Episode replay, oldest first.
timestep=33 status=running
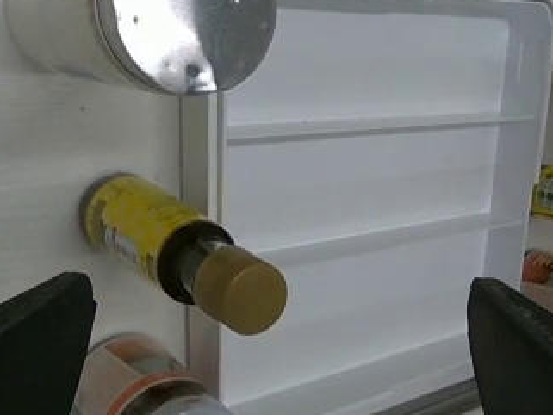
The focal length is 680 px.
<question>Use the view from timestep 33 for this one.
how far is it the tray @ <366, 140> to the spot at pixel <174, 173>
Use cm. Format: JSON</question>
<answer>{"answer_cm": 13.5}</answer>
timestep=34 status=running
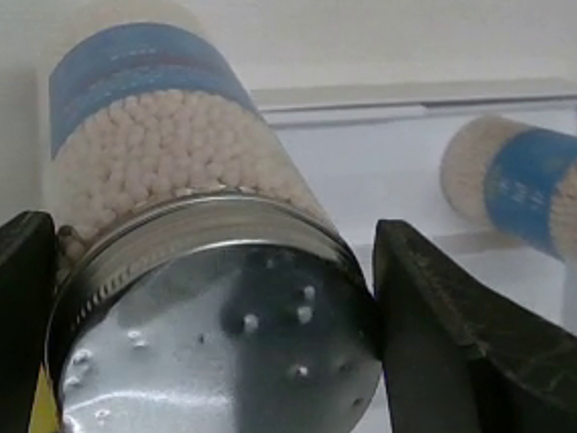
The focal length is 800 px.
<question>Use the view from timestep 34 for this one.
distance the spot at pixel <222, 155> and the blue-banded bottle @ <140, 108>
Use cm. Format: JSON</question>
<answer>{"answer_cm": 2.7}</answer>
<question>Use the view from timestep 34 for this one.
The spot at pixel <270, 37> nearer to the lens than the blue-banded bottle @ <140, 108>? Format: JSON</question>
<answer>{"answer": false}</answer>
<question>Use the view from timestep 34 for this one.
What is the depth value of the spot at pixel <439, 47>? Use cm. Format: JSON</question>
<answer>{"answer_cm": 43.4}</answer>
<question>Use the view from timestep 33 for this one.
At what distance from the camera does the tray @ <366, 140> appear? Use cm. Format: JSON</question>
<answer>{"answer_cm": 44.8}</answer>
